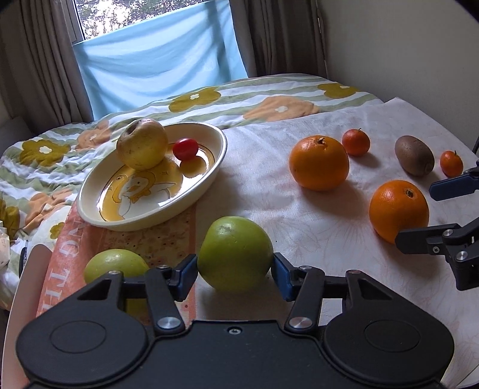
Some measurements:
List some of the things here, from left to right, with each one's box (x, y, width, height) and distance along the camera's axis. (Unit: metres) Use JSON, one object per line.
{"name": "floral bedding", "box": [0, 74, 382, 235], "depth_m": 0.807}
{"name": "blue cloth", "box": [74, 0, 173, 120], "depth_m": 1.186}
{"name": "white plate", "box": [77, 122, 150, 109], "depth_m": 0.261}
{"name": "yellow apple", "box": [116, 118, 52, 53], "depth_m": 0.248}
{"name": "red cherry tomato", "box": [172, 138, 27, 23], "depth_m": 0.268}
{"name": "gray curtain", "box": [230, 0, 96, 77], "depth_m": 1.095}
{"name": "orange fruit", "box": [289, 135, 60, 56], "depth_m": 0.189}
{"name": "orange fruit", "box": [342, 128, 28, 28], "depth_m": 0.233}
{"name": "orange fruit", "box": [369, 180, 60, 64], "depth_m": 0.138}
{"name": "brown kiwi", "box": [395, 135, 40, 42], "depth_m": 0.192}

